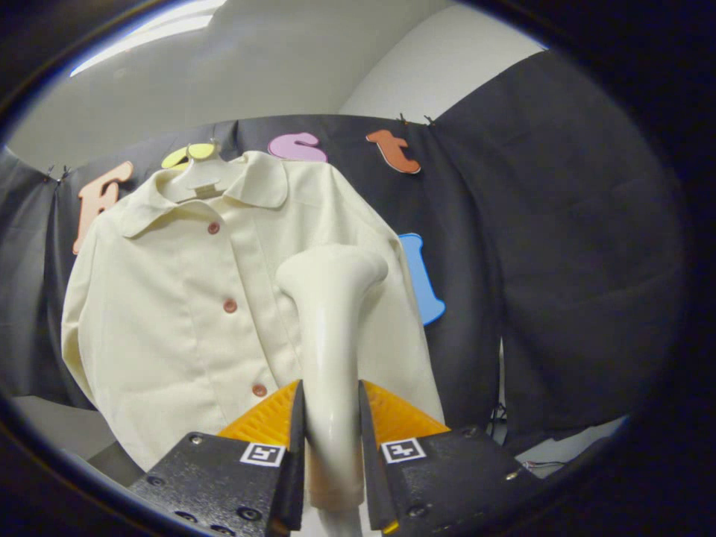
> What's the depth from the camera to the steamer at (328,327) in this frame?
From the lens, the steamer at (328,327) is about 13.8 cm away.
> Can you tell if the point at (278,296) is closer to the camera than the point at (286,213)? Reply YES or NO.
YES
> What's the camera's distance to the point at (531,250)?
The point at (531,250) lies at roughly 72.2 cm from the camera.
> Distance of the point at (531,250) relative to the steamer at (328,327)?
The distance separating the steamer at (328,327) and the point at (531,250) is roughly 88.1 cm.
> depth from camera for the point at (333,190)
Along the camera's viewing axis, the point at (333,190) is 32.6 cm out.
